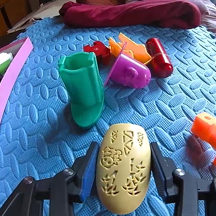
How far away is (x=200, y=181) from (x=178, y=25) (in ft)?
0.992

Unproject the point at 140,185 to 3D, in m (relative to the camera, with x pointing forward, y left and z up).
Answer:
(0.086, -0.021, -0.055)

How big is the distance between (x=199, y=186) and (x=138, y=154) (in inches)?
2.00

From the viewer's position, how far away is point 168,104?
5.96 inches

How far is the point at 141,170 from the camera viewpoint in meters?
0.091

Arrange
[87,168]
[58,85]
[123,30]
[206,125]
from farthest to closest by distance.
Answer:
[123,30] > [58,85] > [206,125] > [87,168]

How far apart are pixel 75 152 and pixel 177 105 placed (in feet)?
0.409

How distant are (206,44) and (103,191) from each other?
1.055 feet

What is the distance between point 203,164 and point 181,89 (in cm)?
9.8

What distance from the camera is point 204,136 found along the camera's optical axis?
10.7cm

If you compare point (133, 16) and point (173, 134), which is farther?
point (133, 16)

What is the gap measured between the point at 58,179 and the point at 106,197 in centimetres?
3.8

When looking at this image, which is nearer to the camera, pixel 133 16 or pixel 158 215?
pixel 158 215

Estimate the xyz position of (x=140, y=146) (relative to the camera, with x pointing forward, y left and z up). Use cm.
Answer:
(10.1, -2.4, -3.0)

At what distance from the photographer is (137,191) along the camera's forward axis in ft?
0.274

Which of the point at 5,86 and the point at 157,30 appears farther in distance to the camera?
the point at 157,30

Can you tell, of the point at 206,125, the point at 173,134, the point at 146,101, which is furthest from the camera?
the point at 146,101

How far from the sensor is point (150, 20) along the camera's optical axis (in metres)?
0.243

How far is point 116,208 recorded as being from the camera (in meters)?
0.080

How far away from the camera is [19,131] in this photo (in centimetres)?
14.9

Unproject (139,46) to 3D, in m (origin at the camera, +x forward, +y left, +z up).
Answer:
(0.172, -0.042, 0.083)

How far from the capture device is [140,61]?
175 mm

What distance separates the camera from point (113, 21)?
254 millimetres
